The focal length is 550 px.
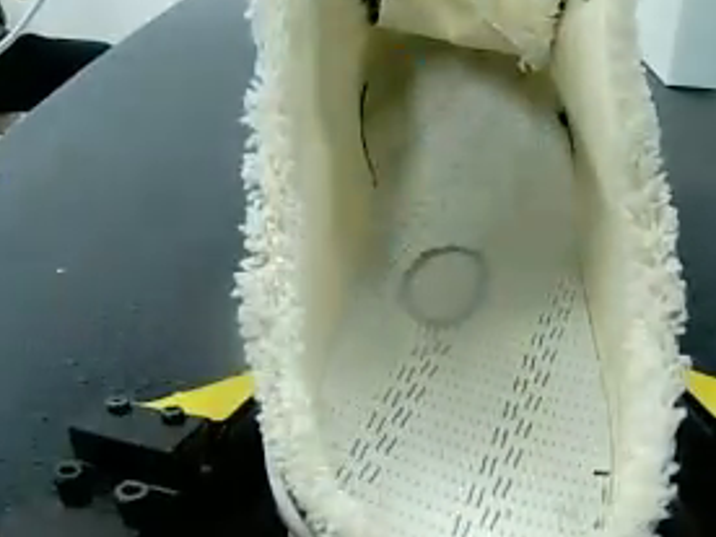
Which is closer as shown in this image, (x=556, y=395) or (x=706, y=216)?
(x=556, y=395)

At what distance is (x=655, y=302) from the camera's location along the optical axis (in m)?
0.080

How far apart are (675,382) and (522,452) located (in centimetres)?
2.7

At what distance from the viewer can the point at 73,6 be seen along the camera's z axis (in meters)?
1.484

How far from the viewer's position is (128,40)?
373 millimetres

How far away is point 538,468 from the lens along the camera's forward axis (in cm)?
8.2

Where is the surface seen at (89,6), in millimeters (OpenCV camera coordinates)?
(-923, -786, 1485)

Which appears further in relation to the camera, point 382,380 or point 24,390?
point 24,390

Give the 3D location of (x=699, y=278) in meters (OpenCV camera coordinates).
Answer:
(0.107, 0.006, 0.150)

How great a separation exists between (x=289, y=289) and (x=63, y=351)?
100 millimetres

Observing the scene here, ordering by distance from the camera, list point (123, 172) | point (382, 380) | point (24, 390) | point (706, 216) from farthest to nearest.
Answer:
point (123, 172) > point (706, 216) > point (24, 390) > point (382, 380)

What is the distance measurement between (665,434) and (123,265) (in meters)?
0.162

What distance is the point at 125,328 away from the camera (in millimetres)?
152

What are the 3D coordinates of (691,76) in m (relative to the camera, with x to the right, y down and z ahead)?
(0.188, -0.107, 0.256)

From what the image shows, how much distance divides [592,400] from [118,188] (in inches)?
7.54

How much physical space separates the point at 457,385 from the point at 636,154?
5.4 centimetres

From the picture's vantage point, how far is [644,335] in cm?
8.0

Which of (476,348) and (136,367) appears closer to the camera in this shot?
(476,348)

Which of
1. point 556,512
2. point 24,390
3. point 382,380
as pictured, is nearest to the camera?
point 556,512

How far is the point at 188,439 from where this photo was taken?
3.09 inches

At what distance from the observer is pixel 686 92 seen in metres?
0.255

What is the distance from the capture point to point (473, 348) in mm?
105

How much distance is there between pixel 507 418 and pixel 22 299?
157 millimetres
